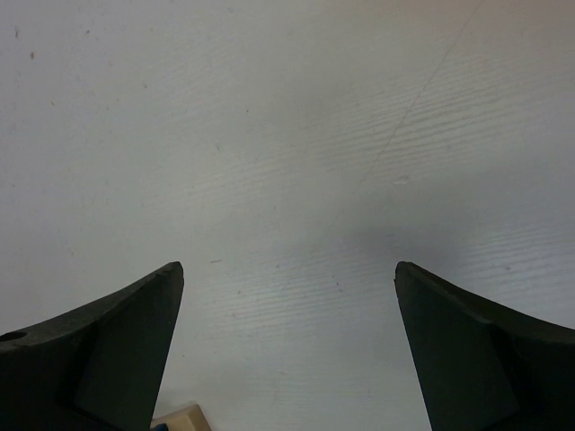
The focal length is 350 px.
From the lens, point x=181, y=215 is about 26.7 cm away.
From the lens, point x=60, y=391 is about 7.0 cm away.
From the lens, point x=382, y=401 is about 22.8 cm away.
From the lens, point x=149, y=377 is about 11.4 cm away.
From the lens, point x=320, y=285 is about 23.3 cm away.
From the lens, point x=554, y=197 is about 17.5 cm away.
